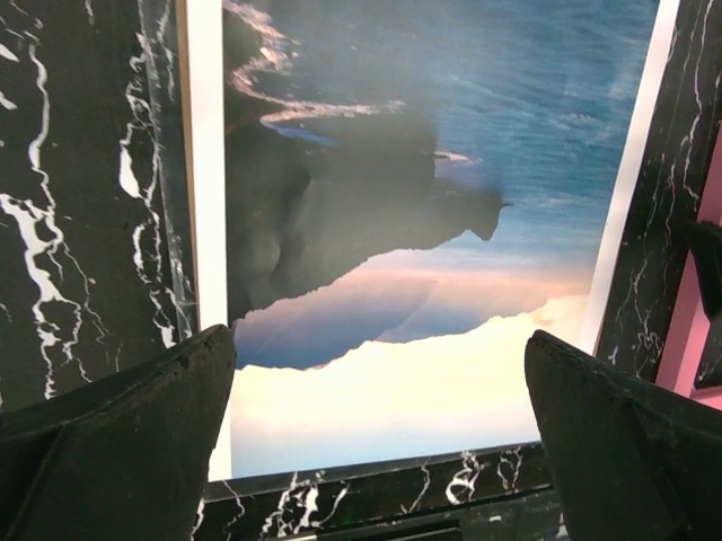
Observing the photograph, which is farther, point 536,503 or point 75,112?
point 536,503

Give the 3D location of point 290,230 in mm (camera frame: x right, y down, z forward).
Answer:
(-42, -24, 299)

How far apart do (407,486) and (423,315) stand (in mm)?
157

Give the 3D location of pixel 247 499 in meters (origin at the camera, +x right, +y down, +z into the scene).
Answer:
(-0.084, 0.171, 0.364)

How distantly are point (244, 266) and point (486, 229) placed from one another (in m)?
0.16

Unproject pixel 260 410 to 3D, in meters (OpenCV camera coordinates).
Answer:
(-0.069, 0.096, 0.337)

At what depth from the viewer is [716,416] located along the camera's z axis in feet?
0.25

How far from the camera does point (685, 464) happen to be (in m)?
0.07

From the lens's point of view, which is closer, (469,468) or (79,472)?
(79,472)

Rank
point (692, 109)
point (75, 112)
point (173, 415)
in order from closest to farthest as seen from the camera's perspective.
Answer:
point (173, 415) < point (75, 112) < point (692, 109)

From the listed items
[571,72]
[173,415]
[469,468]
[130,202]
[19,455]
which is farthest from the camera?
[469,468]

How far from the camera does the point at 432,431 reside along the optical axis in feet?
1.24

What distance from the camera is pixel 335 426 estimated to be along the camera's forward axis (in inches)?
13.97

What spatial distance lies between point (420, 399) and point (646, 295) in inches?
8.13

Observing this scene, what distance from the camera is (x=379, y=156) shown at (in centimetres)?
29.6

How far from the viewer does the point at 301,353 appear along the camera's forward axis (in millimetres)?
328

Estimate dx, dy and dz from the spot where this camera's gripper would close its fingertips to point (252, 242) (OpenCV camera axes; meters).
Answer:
(-0.070, -0.036, 0.147)

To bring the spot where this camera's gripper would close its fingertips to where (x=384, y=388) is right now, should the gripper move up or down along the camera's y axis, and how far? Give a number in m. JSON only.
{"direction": "down", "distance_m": 0.066}

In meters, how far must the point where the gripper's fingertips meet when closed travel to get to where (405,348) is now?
0.20

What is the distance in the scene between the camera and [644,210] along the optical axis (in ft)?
1.18

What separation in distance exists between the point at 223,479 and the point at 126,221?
0.19 metres

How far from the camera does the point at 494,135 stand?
0.31 metres

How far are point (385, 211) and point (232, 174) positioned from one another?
9.3cm

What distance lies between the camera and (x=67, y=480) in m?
0.07

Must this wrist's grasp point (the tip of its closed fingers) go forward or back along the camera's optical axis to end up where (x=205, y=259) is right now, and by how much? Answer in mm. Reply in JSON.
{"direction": "forward", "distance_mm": 144}

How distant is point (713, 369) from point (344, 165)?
399mm

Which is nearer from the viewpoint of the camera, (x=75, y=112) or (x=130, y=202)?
(x=75, y=112)
